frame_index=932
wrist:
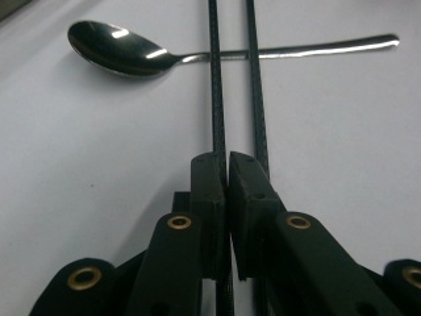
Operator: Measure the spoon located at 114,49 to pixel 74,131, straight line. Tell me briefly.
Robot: Roughly 4.3 cm in a straight line.
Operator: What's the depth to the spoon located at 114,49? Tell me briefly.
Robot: Depth: 13.2 cm.
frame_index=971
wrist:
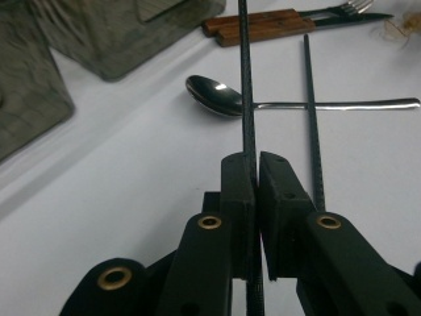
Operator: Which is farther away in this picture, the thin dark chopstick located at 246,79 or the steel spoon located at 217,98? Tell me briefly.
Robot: The steel spoon is the farther one.
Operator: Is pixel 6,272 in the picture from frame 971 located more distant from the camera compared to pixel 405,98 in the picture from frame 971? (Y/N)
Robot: N.
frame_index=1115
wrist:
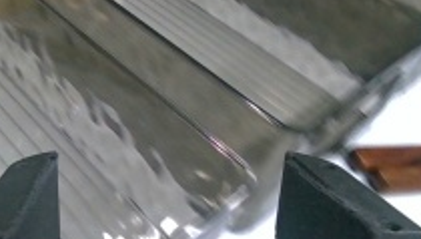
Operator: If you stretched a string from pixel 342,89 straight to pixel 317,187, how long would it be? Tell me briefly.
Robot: They're about 25.2 cm apart.
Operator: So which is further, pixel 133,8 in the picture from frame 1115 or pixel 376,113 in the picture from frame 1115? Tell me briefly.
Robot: My answer is pixel 133,8 in the picture from frame 1115.
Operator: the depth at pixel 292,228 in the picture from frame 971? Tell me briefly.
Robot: It's roughly 7.6 cm from the lens.
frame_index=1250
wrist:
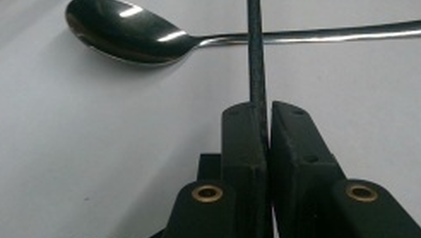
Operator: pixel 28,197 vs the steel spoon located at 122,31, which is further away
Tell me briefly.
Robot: I'd go with the steel spoon located at 122,31.
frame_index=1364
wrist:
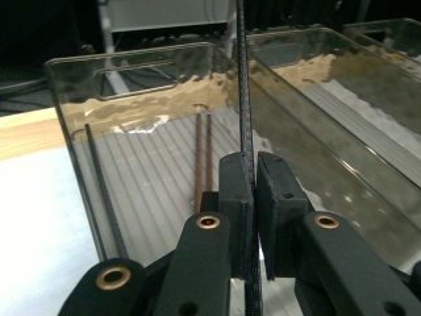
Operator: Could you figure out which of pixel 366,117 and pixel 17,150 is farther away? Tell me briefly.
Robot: Pixel 366,117.
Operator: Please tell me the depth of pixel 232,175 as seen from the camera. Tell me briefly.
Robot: Approximately 9.1 cm.
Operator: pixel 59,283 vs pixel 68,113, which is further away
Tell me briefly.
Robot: Pixel 68,113 is further.
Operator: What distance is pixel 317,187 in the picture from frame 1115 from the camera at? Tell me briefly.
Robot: Close to 8.7 cm.
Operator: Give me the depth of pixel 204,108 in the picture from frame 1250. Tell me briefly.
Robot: Its depth is about 15.0 cm.
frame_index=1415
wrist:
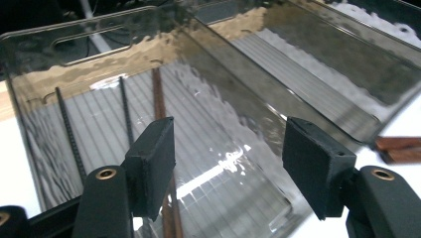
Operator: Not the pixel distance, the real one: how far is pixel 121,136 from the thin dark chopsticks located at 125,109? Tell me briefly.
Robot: approx 3.5 cm
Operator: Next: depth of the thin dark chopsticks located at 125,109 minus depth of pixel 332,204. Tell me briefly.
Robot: The gap is 16.9 cm.
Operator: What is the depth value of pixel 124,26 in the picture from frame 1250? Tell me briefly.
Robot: The depth is 14.9 cm.
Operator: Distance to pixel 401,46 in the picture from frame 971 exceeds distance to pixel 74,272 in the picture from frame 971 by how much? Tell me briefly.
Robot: I'd say 12.7 cm.
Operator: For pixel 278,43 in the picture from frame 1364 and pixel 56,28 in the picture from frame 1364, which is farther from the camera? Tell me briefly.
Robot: Pixel 56,28 in the picture from frame 1364, it's more distant.
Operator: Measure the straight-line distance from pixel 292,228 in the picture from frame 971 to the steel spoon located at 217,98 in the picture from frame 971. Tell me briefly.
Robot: That's roughly 13.2 cm.
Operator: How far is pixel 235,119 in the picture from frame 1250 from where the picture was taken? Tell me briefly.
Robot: That's 9.7 cm.
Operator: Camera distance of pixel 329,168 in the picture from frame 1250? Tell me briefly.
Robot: Roughly 7.7 cm.
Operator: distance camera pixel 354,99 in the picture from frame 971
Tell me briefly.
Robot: I'd estimate 22.1 cm.
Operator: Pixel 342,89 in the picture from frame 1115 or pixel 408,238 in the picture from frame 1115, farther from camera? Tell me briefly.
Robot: Probably pixel 342,89 in the picture from frame 1115.
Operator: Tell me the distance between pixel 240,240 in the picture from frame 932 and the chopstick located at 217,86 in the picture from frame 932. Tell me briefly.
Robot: Looks like 9.0 cm.
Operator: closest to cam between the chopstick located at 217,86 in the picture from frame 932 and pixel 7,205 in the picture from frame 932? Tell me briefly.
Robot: Pixel 7,205 in the picture from frame 932 is closer to the camera.
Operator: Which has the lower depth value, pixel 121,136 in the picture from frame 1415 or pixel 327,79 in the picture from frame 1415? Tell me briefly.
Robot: Pixel 121,136 in the picture from frame 1415 is in front.
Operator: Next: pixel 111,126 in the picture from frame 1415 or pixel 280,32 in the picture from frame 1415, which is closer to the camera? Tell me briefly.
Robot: Pixel 111,126 in the picture from frame 1415, by the look of it.
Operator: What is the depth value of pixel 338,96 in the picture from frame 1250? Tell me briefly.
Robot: Roughly 15.8 cm from the viewpoint.
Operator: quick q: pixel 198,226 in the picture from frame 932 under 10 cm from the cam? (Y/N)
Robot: Y.
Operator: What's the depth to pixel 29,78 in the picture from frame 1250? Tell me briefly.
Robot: 15.2 cm.
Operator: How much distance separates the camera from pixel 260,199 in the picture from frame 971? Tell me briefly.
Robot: Somewhere near 9.4 cm.
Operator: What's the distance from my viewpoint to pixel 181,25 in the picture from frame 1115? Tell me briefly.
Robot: 35.9 cm, roughly.
